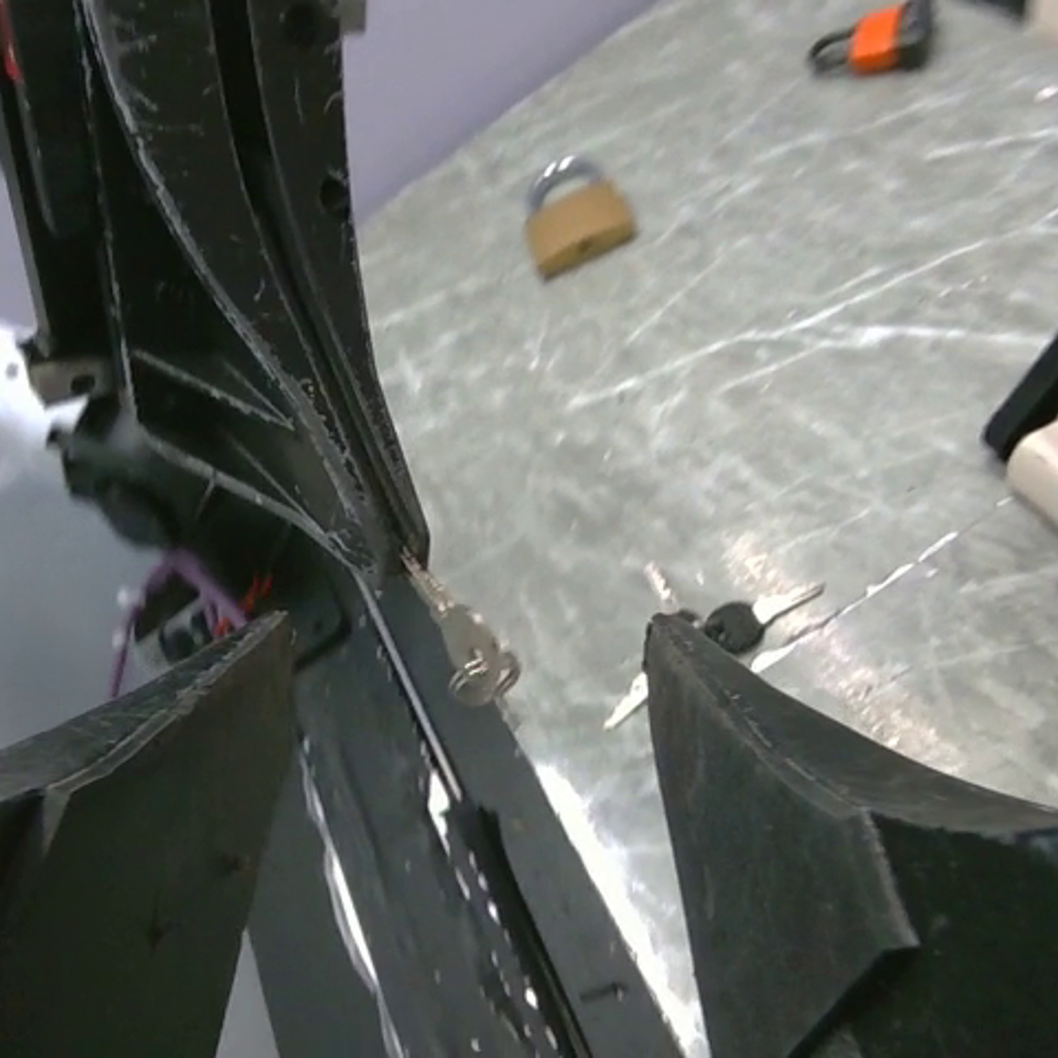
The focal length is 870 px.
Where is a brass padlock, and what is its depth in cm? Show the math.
Location: (587, 221)
Endpoints: (528, 233), (616, 189)
Size in the image = sqrt((616 - 528)^2 + (233 - 189)^2) = 98 px
Real size: about 6.4 cm
Distance = focal length * real size / size in the image = 870 * 6.4 / 98 = 56.8 cm
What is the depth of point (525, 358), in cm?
54.1
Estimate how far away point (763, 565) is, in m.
0.402
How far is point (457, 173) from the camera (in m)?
0.682
